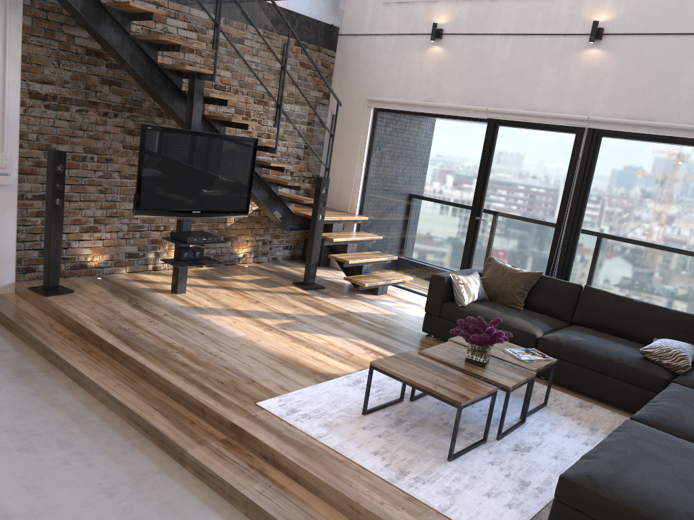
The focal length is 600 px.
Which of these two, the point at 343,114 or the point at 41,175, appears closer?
the point at 41,175

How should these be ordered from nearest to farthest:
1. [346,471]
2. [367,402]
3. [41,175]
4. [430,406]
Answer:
1. [346,471]
2. [367,402]
3. [430,406]
4. [41,175]

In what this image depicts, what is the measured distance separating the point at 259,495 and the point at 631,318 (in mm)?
3482

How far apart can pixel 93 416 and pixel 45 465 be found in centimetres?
56

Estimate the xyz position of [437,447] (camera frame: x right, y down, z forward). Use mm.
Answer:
(514, 1016, 3415)

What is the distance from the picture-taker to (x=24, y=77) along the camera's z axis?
16.2 ft

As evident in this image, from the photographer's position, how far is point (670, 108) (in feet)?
16.7

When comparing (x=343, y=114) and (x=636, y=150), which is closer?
(x=636, y=150)

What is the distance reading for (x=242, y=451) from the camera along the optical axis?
3275 mm

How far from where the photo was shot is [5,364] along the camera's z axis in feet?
13.5

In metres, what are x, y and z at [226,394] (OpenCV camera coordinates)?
(-0.74, 0.77, 3.71)

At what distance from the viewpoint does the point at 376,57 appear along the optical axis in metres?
7.08

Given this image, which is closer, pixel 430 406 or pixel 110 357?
pixel 430 406

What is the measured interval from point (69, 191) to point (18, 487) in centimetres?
324

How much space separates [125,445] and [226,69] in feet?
14.2

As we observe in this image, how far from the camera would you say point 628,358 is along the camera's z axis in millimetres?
4396

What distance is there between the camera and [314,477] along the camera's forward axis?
9.75 feet

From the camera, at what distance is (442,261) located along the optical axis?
676cm

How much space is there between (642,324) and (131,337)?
4.00m

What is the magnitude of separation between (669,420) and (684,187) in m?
2.61

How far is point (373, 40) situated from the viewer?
710 cm

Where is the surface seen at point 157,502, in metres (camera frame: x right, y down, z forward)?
(-0.92, 1.13, 2.91)

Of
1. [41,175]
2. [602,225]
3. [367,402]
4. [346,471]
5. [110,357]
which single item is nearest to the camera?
[346,471]
